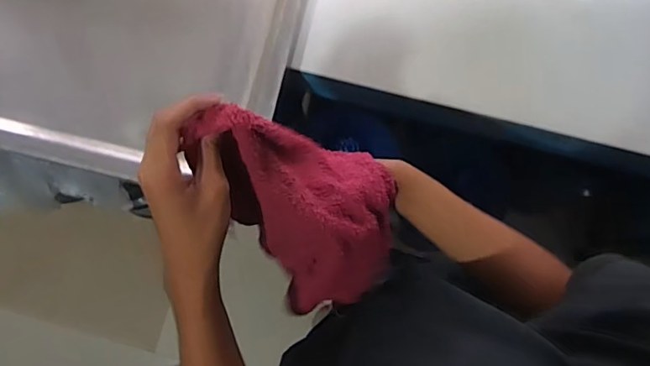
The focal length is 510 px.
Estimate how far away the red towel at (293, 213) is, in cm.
47.4
